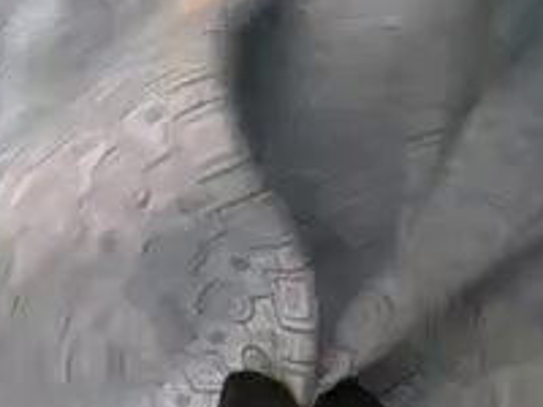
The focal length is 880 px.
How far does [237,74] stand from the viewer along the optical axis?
0.396ft

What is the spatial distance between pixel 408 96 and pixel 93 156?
0.143 ft

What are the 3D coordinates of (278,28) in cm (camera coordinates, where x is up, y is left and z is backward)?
(2.4, -0.1, -12.3)

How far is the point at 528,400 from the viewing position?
0.382 ft

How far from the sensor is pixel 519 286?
11.9cm

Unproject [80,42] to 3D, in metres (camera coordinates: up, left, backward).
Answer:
(0.023, 0.028, -0.128)

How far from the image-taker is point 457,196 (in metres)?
0.119

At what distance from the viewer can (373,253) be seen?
4.69 inches

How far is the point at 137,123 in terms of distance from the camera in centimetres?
11.9

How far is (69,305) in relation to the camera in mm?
116

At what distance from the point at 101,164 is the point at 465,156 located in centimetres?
4.9

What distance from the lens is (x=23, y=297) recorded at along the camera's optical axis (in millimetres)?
116

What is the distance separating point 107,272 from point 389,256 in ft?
0.124

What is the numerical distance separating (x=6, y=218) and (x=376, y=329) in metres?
0.052

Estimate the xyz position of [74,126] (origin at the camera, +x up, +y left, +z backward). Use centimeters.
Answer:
(1.1, 2.8, -12.3)

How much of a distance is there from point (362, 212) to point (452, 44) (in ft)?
0.084

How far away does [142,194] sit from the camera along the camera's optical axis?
0.115 m
